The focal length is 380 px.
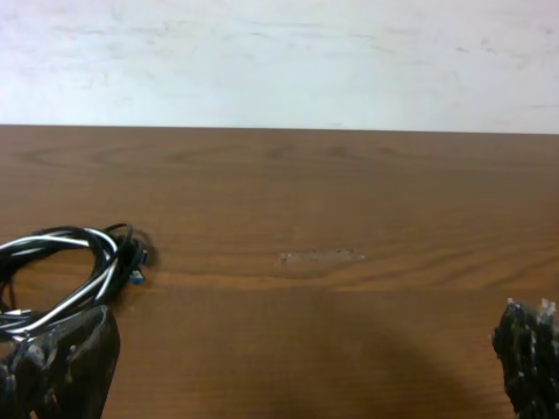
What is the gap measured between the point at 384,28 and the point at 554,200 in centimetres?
32.4

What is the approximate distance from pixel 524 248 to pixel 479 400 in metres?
0.195

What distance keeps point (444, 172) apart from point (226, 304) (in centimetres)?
34.9

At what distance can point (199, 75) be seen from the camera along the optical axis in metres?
0.569

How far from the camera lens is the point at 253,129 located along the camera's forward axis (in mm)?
609

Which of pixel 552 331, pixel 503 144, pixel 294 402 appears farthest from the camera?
pixel 503 144

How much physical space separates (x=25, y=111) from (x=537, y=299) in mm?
719

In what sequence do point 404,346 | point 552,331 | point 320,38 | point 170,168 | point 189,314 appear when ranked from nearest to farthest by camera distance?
point 552,331 → point 404,346 → point 189,314 → point 170,168 → point 320,38

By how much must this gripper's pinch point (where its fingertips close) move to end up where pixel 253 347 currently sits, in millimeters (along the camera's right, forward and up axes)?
(-24, 189, -69)

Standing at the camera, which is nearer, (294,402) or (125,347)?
(294,402)

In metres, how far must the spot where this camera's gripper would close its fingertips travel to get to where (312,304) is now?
0.228

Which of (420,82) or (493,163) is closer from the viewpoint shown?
(493,163)

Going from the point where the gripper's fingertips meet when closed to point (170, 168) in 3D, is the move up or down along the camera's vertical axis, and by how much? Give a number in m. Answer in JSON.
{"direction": "up", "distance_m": 0.089}

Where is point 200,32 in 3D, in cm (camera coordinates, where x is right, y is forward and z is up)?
(-11.0, 53.7, 25.1)

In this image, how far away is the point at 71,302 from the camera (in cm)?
29.1

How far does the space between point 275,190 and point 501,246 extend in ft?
0.840

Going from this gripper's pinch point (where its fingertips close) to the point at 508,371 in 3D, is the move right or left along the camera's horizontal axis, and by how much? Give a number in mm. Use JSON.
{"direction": "right", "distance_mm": 50}

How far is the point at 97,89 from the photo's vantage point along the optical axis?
1.908 feet

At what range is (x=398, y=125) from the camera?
0.608 meters

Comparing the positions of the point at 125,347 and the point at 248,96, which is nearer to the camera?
the point at 125,347

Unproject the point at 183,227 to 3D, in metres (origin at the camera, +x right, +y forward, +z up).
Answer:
(-0.100, 0.402, -0.019)

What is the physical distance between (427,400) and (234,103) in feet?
1.586

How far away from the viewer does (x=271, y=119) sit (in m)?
0.606

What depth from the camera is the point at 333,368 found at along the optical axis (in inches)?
10.56

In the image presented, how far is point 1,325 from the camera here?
280 mm

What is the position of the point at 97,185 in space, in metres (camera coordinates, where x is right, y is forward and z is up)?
(-0.220, 0.469, 0.029)

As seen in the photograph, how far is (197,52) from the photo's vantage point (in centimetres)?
55.2
